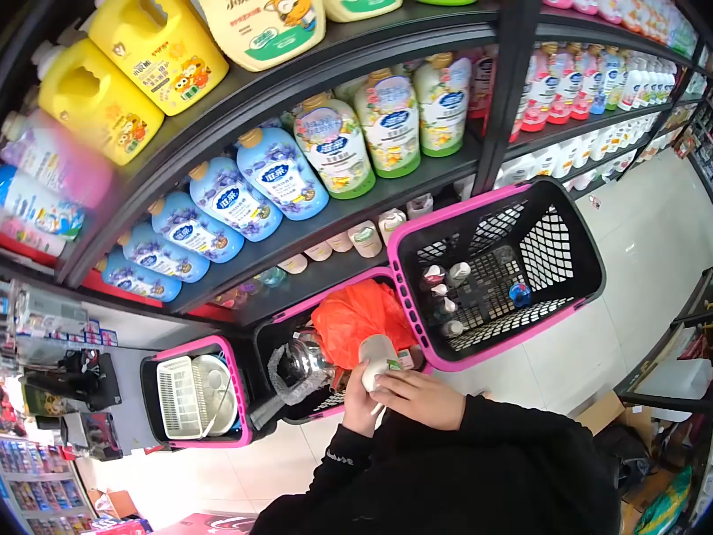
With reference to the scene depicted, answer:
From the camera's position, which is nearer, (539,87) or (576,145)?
(539,87)

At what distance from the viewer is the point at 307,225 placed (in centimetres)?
56.9

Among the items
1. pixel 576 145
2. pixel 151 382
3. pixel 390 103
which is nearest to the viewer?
pixel 390 103

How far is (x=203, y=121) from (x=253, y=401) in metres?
0.768

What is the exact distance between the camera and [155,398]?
0.800 meters

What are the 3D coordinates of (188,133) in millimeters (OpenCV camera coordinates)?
(-192, -154, 244)

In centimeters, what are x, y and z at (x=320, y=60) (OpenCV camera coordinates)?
(-3.9, -22.3, 23.2)

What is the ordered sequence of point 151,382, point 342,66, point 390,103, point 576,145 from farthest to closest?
point 151,382
point 576,145
point 390,103
point 342,66

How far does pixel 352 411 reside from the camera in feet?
1.313

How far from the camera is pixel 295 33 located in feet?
0.626

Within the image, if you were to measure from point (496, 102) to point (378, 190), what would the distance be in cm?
29.9

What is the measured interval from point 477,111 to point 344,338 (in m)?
0.685

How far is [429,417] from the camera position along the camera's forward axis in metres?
0.321

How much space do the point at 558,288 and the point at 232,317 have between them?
1.092 m

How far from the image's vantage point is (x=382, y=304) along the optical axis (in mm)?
770

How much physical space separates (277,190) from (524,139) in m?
0.557

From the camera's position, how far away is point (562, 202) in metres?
0.602

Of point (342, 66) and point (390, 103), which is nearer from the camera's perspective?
point (342, 66)

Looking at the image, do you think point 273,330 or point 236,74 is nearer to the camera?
point 236,74

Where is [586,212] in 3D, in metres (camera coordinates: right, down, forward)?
(1.339, -0.326, 1.155)

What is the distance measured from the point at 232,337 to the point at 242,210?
23.03 inches

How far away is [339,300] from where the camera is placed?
810 mm

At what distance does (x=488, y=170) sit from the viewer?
1.785 ft
